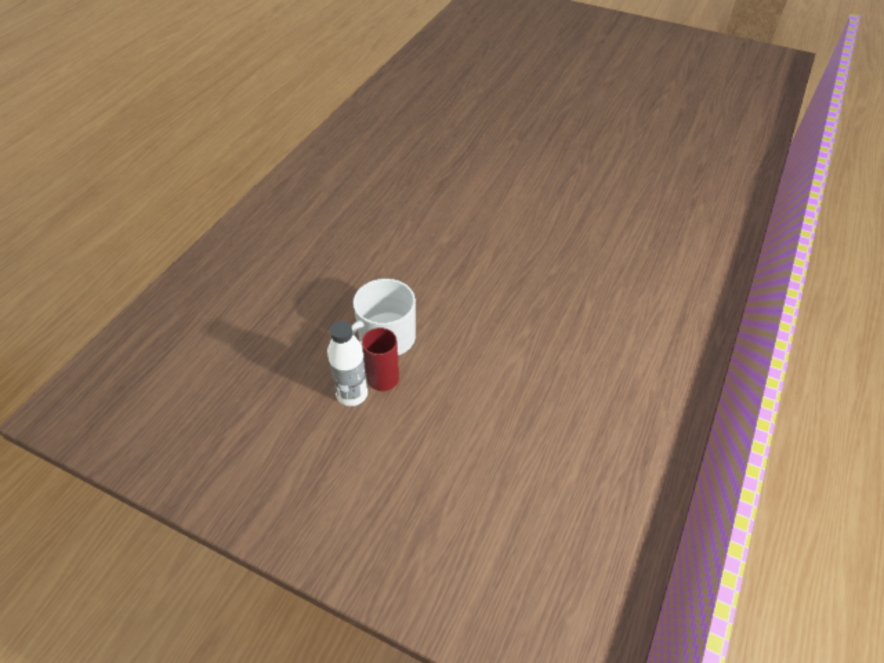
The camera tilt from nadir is 40 deg.
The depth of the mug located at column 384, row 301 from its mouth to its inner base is 7.7 cm.
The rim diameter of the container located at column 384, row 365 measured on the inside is 4.8 cm.
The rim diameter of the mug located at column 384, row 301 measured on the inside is 9.0 cm.
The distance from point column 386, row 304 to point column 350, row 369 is 19.3 cm.
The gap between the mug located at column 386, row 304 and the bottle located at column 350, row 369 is 3.6 cm.
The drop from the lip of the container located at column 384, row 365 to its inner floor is 8.9 cm.
